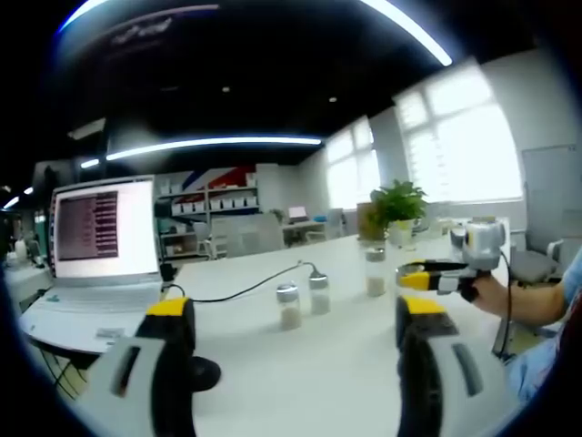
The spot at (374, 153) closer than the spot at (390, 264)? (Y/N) N
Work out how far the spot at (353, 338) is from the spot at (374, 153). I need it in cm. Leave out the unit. 335.9
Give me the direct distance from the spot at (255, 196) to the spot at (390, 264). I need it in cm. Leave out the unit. 495.4
